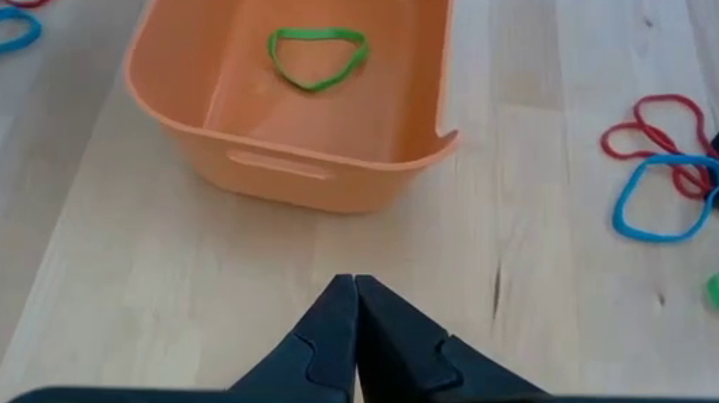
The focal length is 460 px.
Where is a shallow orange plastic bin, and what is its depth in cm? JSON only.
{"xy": [195, 59], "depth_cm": 24.9}
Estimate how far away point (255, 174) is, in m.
0.212
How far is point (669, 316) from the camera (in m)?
0.233
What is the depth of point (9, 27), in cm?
29.3
